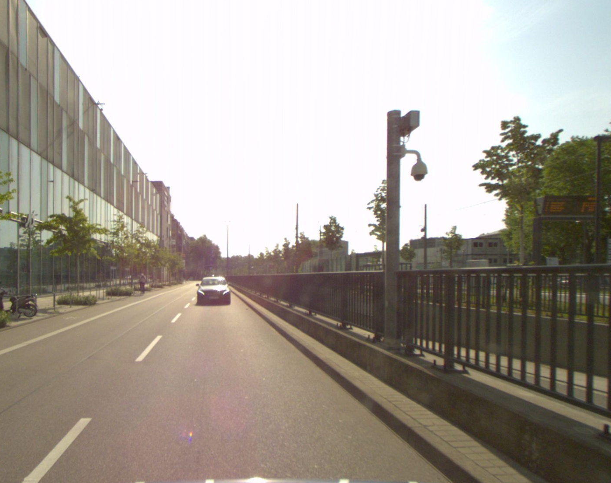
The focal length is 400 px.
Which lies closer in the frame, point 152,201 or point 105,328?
point 105,328

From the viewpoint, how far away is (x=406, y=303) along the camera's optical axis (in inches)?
195

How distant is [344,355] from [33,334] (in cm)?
959

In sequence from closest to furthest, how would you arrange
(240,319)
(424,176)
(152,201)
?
(424,176) → (240,319) → (152,201)

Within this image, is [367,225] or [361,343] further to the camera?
[367,225]

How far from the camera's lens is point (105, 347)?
8.39 m

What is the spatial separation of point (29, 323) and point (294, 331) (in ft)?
31.6

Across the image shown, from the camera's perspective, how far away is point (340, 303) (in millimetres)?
7629

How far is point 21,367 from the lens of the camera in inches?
253

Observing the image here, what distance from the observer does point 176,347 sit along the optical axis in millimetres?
8576

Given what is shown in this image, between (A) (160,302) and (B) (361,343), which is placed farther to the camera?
(A) (160,302)

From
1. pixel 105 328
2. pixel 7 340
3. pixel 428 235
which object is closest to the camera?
pixel 7 340

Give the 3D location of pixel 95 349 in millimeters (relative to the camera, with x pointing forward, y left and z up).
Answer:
(8200, 4837, -2478)

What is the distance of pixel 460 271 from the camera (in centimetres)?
8191

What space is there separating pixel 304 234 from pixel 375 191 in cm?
2005

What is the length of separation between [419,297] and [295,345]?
419cm

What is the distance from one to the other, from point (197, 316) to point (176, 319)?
119 centimetres

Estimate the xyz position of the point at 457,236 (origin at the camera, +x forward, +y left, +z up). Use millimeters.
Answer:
(46464, -14947, 186)

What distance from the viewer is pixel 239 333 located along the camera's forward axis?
10.7 meters

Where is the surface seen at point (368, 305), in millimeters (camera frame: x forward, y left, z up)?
(6189, -855, -970)

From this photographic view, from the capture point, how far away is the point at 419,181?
5.58m

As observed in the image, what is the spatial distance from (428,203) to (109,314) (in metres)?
43.1

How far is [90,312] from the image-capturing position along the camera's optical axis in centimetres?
1652
